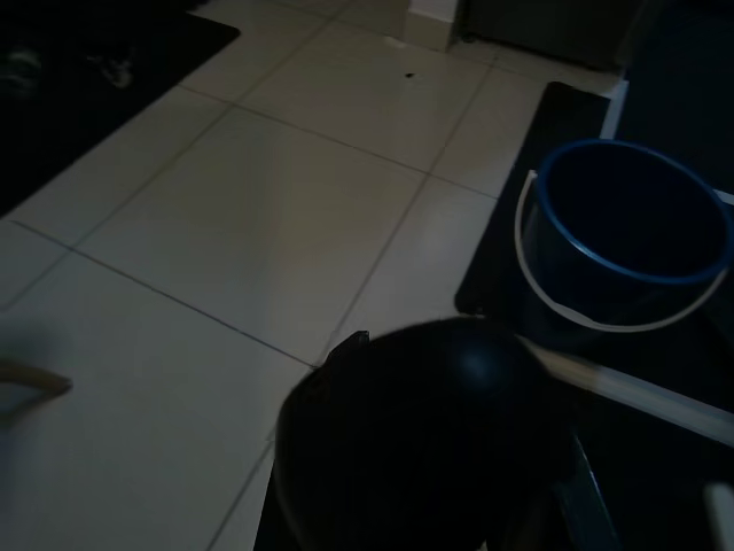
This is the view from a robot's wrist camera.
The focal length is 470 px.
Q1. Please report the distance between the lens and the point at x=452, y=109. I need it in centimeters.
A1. About 130.9 cm.

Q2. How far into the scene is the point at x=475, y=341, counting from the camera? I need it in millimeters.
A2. About 74 mm.

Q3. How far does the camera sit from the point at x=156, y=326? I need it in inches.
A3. About 34.1 in.

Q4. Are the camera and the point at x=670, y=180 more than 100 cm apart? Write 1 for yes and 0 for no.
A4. 0

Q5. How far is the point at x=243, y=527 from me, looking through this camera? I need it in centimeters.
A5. About 68.9 cm.

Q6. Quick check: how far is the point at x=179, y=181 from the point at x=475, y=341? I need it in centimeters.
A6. About 113.3 cm.

